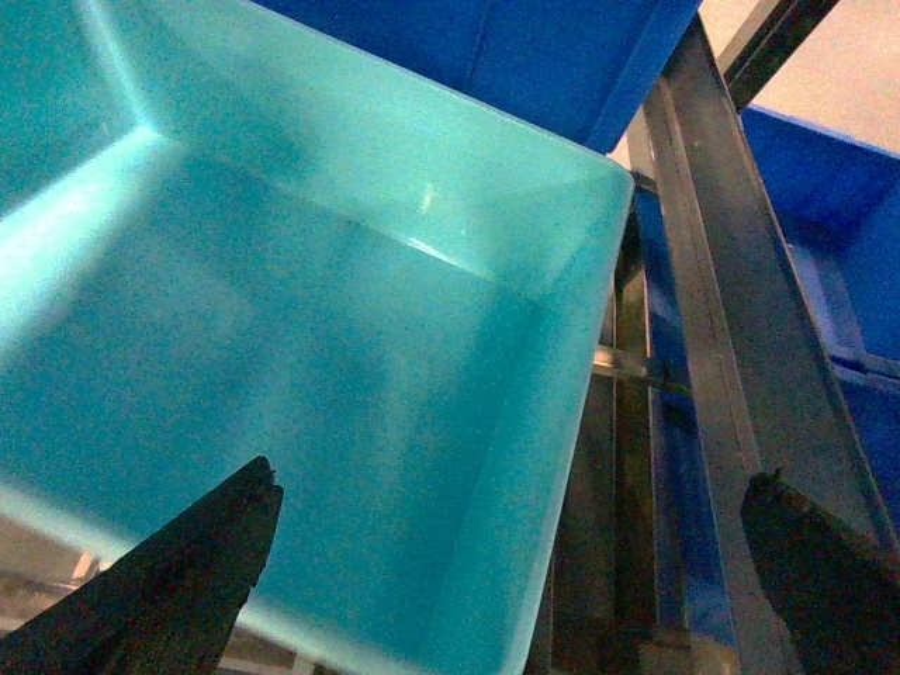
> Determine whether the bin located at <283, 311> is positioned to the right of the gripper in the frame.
No.
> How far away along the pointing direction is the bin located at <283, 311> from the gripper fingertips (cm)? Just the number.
19.4
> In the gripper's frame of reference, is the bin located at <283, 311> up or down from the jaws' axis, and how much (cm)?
6.6 down
